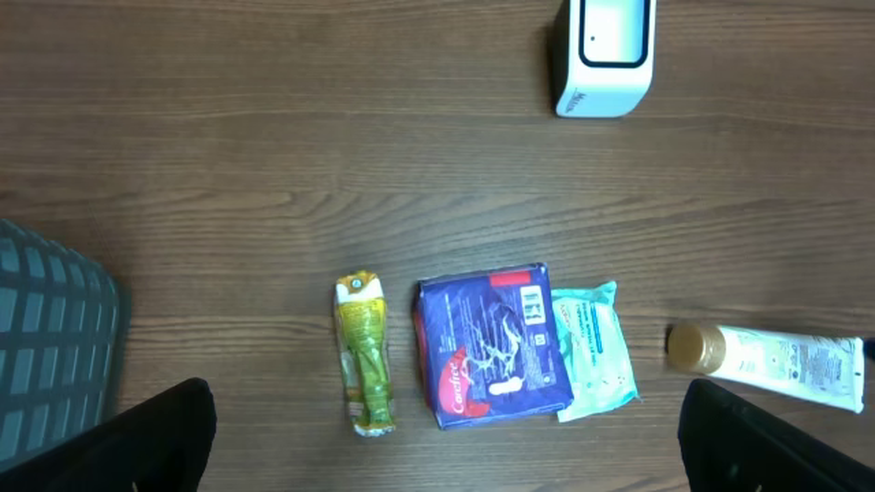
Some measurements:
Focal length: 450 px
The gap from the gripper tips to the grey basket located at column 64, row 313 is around 34.4 centimetres.
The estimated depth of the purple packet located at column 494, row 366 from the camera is 37.6 centimetres.
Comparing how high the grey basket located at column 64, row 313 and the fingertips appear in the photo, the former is higher.
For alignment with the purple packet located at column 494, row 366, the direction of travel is right.
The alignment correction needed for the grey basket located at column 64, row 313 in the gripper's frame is 26.7 centimetres left and 10.8 centimetres down.
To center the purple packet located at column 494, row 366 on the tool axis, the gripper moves 4.6 centimetres right and 18.4 centimetres down.
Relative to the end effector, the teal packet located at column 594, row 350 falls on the right.
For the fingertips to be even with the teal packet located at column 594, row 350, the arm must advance 26.0 centimetres.
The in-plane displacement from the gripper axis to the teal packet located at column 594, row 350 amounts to 14.4 centimetres right and 19.7 centimetres down.
